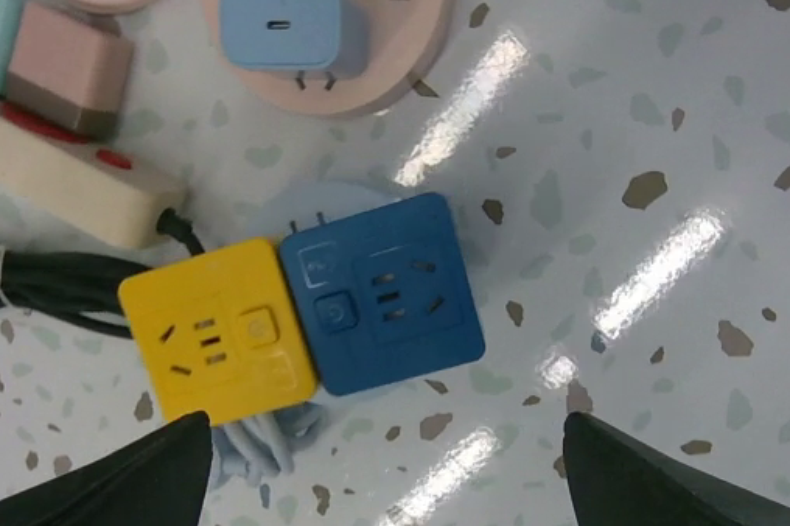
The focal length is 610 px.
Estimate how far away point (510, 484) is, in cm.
32.1
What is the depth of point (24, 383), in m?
0.357
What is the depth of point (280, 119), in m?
0.282
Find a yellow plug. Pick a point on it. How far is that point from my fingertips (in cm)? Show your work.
Where the fingertips would meet: pixel (386, 428), depth ≈ 14.9 cm
Yellow plug: pixel (215, 326), depth ≈ 21.2 cm
Forward = object depth − fingertip depth = 21.2 − 14.9 = 6.3 cm
Right of the fingertips ≈ -6.0 cm
Down from the fingertips ≈ -2.8 cm
Total distance = √(forward² + right² + down²) = √(6.3² + (-6.0)² + (-2.8)²) = 9.1 cm
